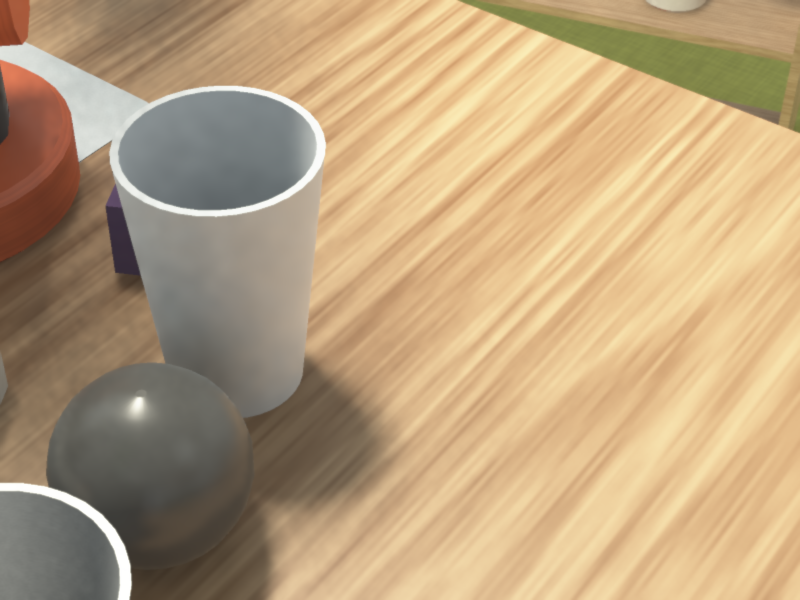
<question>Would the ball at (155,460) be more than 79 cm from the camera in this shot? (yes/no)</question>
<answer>No</answer>
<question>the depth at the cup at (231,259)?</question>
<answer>~56 cm</answer>
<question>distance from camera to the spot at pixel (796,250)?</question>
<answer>~71 cm</answer>
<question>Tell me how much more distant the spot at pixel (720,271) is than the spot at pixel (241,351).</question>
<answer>~10 cm</answer>
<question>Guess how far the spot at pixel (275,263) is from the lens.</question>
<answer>~57 cm</answer>
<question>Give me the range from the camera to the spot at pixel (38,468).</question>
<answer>~61 cm</answer>
